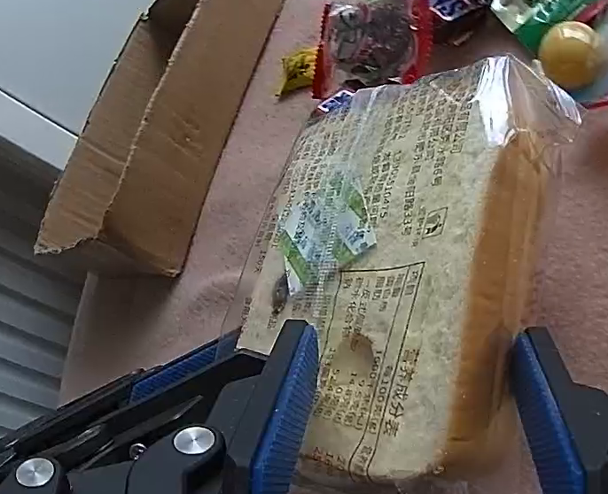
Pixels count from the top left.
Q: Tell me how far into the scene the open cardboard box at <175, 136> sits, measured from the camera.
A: 32.7 centimeters
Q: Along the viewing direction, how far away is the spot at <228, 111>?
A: 36.0 centimeters
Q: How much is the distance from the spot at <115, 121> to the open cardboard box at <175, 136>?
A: 17.6 centimeters
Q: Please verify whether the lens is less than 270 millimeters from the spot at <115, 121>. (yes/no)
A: no
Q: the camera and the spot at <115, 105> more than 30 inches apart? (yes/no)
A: no
